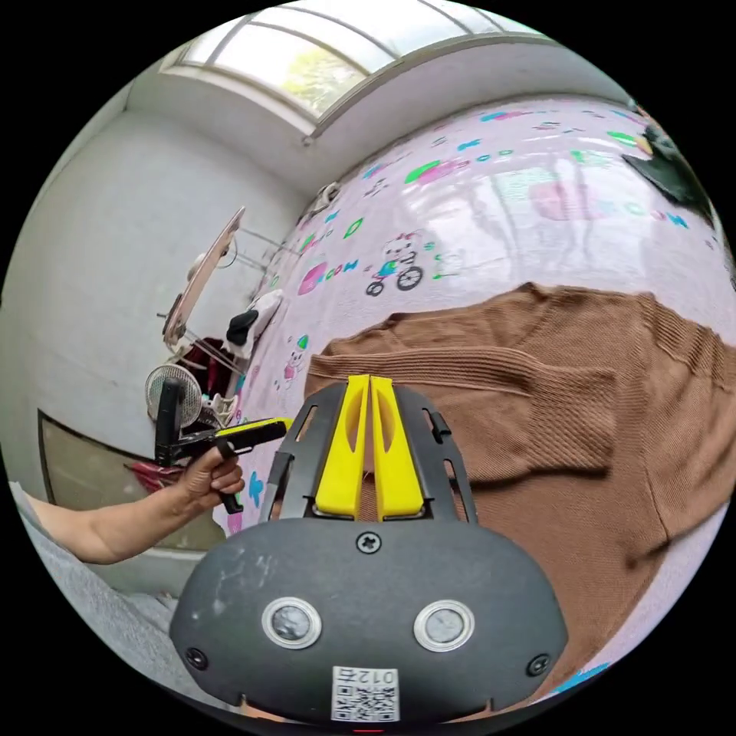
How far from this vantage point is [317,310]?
21.77 inches

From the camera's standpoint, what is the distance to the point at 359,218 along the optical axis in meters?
0.649

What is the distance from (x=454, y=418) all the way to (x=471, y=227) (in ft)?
1.099

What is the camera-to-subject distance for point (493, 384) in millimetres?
204

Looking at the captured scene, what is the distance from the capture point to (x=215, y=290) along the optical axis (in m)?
1.220

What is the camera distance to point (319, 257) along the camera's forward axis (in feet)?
2.401

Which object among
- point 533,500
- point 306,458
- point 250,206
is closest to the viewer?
point 306,458

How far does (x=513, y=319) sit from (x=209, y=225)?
2472 millimetres

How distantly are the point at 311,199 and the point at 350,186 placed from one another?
0.812 meters

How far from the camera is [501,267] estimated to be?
0.246 meters

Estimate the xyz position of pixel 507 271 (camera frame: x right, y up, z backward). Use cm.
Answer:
(18.9, 14.1, -23.8)

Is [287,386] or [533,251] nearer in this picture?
[533,251]

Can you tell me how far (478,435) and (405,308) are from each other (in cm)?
22.6

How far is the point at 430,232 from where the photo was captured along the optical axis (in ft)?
1.215

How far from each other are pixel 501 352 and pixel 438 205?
0.403 meters

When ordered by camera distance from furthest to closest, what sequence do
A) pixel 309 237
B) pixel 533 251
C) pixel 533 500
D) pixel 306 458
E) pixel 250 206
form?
pixel 250 206 > pixel 309 237 > pixel 533 251 > pixel 533 500 > pixel 306 458

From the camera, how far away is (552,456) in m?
0.143

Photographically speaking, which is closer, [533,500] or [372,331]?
[533,500]

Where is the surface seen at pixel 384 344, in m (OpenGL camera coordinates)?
(0.024, 0.047, -0.336)

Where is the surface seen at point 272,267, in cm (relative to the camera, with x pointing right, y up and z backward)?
(-70.6, 77.4, -136.3)

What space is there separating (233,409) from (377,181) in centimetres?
115.4

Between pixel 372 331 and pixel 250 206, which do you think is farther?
pixel 250 206

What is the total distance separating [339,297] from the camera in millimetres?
500
